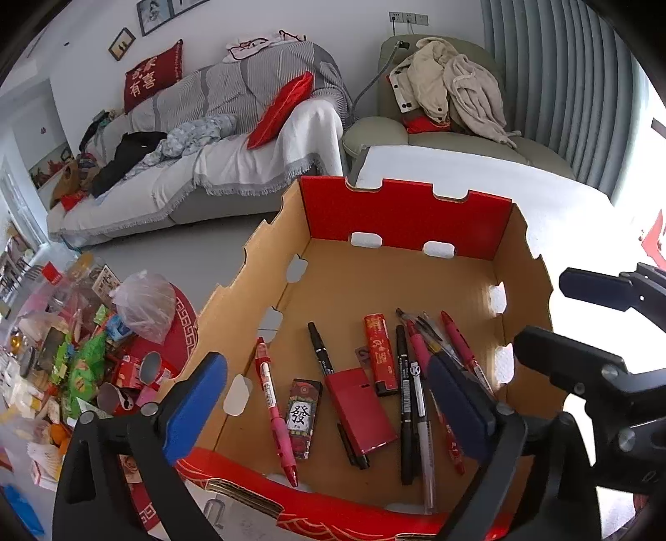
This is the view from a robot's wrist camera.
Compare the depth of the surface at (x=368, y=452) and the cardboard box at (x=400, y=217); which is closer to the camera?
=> the surface at (x=368, y=452)
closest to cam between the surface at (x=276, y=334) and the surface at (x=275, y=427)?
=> the surface at (x=275, y=427)
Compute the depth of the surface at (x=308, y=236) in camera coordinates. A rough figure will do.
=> approx. 31 centimeters
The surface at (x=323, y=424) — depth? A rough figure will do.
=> approx. 18 centimeters
